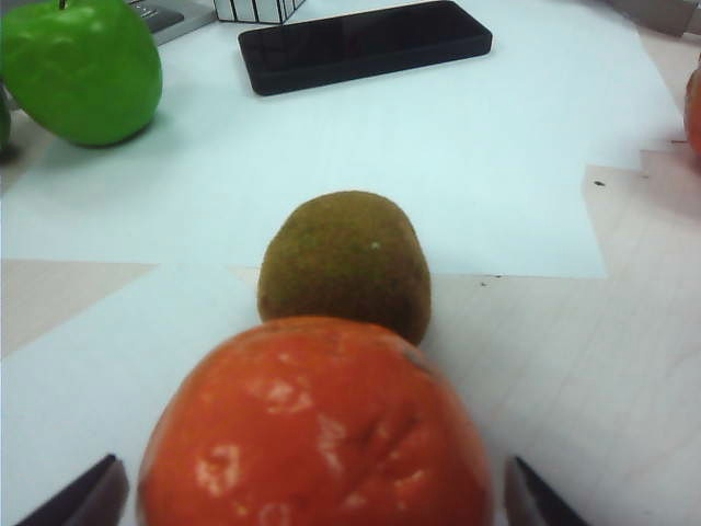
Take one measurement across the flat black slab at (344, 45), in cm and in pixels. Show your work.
Physical span ≈ 16.7 cm
Edge pixels: (245, 64), (478, 21)
Span in the image = √((478 - 245)² + (64 - 21)²) = 237 px
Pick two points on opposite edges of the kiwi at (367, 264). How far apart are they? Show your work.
Physical span ≈ 5.5 cm
Edge pixels: (267, 248), (430, 274)
Span in the image = √((430 - 267)² + (274 - 248)²) = 165 px
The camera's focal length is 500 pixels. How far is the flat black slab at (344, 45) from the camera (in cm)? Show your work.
Depth = focal length · physical span / span in the image = 500 · 16.7 / 237 = 35.2 cm
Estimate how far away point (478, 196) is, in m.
0.242
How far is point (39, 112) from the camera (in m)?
0.260
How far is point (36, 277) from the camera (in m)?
0.221
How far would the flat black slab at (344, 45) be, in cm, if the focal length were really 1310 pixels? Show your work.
Depth = focal length · physical span / span in the image = 1310 · 16.7 / 237 = 92.3 cm
